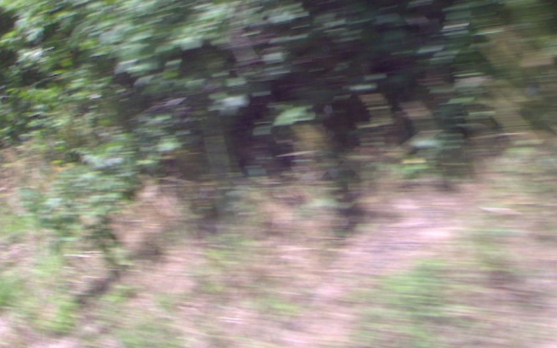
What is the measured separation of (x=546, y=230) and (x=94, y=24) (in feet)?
9.88

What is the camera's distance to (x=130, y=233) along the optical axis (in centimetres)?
427

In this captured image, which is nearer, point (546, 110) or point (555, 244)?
point (555, 244)

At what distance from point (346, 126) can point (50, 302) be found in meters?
1.92

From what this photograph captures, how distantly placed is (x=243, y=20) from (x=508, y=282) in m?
1.81

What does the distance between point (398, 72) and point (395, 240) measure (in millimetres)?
1121

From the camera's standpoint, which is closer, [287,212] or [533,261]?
[533,261]

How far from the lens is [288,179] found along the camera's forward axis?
12.0ft

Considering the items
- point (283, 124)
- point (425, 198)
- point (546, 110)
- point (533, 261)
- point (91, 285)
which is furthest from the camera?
point (283, 124)

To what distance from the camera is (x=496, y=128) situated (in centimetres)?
340

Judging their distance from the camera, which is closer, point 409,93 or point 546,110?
point 546,110

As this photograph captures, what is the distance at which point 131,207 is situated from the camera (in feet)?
12.8

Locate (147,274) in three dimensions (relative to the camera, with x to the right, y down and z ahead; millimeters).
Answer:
(-701, 518, 3654)

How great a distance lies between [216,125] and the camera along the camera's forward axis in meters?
4.29

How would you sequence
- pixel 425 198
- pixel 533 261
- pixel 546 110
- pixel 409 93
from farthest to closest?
pixel 409 93 → pixel 425 198 → pixel 546 110 → pixel 533 261

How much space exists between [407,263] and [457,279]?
0.35 m

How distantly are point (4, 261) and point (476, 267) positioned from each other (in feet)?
10.8

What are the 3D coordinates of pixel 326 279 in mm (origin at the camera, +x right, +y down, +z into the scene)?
(212, 453, 3064)

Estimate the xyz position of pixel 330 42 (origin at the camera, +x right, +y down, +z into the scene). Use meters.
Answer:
(0.27, -0.65, 3.54)

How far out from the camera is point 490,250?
2601 mm

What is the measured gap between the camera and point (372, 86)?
12.6 ft

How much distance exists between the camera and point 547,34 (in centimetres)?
282

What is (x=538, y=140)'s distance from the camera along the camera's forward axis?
3188 mm
